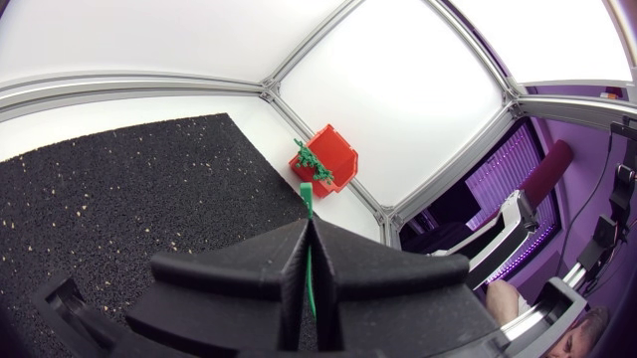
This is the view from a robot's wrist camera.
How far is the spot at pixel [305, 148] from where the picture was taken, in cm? Looks like 51.6 centimeters.
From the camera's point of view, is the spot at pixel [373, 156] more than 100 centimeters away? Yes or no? no
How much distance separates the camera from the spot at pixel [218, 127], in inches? About 17.8 inches.
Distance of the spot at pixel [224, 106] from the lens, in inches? The spot at pixel [224, 106] sits about 22.1 inches away.
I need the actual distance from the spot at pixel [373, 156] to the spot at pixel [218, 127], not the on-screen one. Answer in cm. About 58.2 centimeters apart.
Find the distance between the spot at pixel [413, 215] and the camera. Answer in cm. Roughly 80.7 centimeters.
